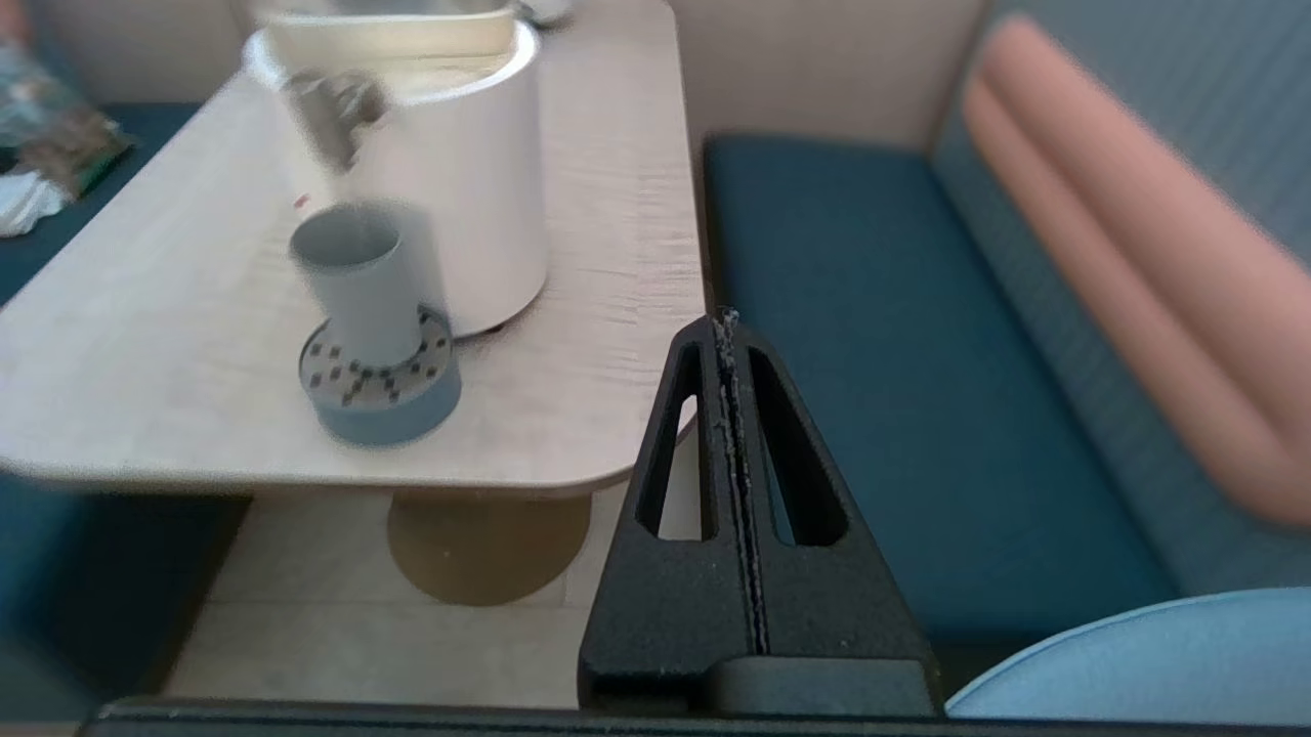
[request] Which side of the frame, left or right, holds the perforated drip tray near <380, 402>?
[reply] Left
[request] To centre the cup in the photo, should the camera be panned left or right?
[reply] Left
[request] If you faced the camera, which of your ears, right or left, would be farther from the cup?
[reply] Left
